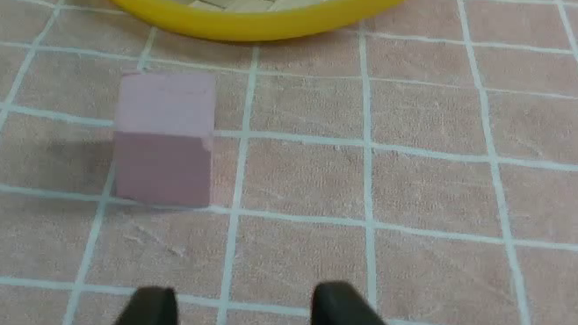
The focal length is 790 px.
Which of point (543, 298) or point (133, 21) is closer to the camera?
point (543, 298)

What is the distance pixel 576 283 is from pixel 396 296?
6.1cm

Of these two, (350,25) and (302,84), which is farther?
(350,25)

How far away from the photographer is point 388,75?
0.346 m

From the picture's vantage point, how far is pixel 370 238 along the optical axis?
28.1cm

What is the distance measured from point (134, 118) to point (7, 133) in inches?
2.71

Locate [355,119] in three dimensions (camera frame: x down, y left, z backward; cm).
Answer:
(-1.8, -2.6, -32.4)

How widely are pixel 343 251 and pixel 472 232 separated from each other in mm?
47

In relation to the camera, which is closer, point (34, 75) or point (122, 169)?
point (122, 169)

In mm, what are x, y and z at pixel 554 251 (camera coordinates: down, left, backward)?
(30, -90, -285)

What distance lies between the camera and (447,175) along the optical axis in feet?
1.005

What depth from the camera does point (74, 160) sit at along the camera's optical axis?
294mm

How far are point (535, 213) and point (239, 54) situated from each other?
138 millimetres

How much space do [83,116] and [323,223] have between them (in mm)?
106

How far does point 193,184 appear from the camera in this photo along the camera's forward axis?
275 millimetres

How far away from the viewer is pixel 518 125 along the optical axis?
330 millimetres

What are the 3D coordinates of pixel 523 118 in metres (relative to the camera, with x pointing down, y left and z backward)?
(-0.018, -0.094, -0.333)

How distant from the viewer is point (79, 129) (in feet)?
1.005

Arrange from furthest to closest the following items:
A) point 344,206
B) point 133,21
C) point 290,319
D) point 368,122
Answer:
point 133,21 > point 368,122 > point 344,206 > point 290,319

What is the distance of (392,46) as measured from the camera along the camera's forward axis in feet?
1.185

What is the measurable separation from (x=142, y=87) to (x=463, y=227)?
123mm

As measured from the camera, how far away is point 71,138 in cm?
30.3

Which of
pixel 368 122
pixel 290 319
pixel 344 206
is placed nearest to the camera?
pixel 290 319
